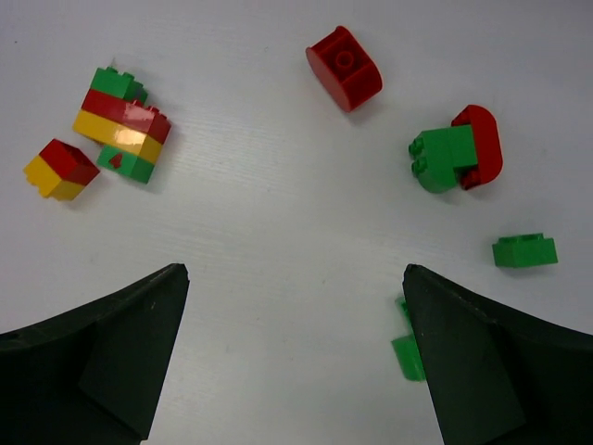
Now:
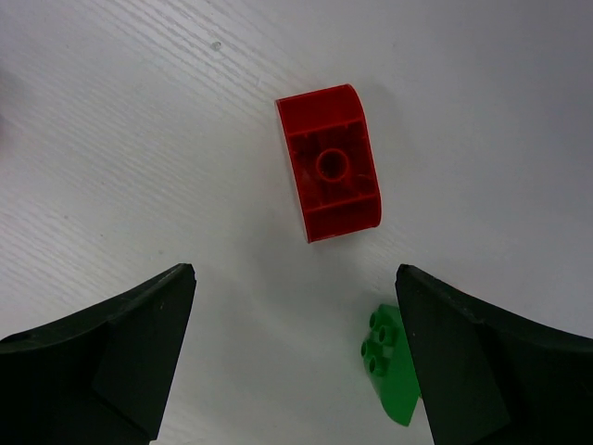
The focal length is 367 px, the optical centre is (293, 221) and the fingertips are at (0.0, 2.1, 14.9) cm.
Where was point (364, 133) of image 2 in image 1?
[354, 39]
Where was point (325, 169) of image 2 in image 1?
[342, 63]
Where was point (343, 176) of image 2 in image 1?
[351, 63]
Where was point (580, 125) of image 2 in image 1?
out of view
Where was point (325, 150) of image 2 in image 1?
[338, 54]
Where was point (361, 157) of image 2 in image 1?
[357, 50]
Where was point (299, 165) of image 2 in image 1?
[329, 66]
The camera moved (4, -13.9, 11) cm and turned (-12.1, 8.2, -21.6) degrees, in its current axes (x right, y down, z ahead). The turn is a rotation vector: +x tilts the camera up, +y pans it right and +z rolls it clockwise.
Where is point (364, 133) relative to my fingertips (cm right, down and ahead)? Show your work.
Match in image 1: (354, 39)
Lens distortion: small
Without the rotation = (354, 39) rotated by (12.1, -8.2, 21.6) degrees = (391, -30)
Disparity in y = -30 − 133 = -163 px
Pixels from centre = -30 − 221 = -251 px
Depth = (focal length × move down − pixels from centre × move ahead) ÷ disparity = (367 × (-13.9) − (-251) × 11) ÷ (-163) = (-5101.3 − (-2761)) ÷ (-163) = -2340.3 ÷ (-163) = 14.4 cm
Right of the camera = (x − centre x) × depth ÷ focal length = (364 − 293) × 14.4 ÷ 367 = 2.8 cm
Down from the camera = (y − centre y) × depth ÷ focal length = (133 − 221) × 14.4 ÷ 367 = -3.5 cm
Offset = (right, down, depth) − fingertips = (2.8, -3.5, 14.4) − (0.0, 2.1, 14.9) = (2.8, -5.6, -0.5) cm
Between the fingers? no
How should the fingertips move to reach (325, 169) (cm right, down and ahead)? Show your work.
Match in image 1: (342, 63)
Lens distortion: small
Without the rotation = (342, 63) rotated by (12.1, -8.2, 21.6) degrees = (368, -9)
Disparity in y = -9 − 169 = -178 px
Pixels from centre = -9 − 221 = -230 px
Depth = (focal length × move down − pixels from centre × move ahead) ÷ disparity = (367 × (-13.9) − (-230) × 11) ÷ (-178) = (-5101.3 − (-2530)) ÷ (-178) = -2571.3 ÷ (-178) = 14.4 cm
Right of the camera = (x − centre x) × depth ÷ focal length = (325 − 293) × 14.4 ÷ 367 = 1.3 cm
Down from the camera = (y − centre y) × depth ÷ focal length = (169 − 221) × 14.4 ÷ 367 = -2.0 cm
Offset = (right, down, depth) − fingertips = (1.3, -2.0, 14.4) − (0.0, 2.1, 14.9) = (1.3, -4.1, -0.5) cm
Between the fingers? no
